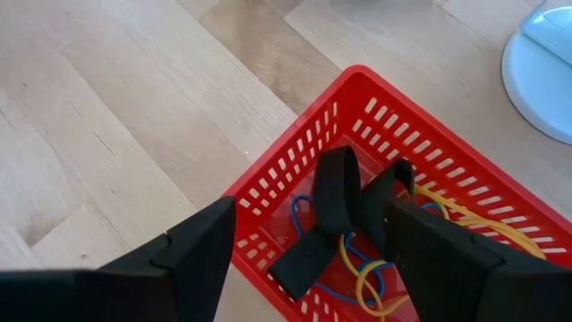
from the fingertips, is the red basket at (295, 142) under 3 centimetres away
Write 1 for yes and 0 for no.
0
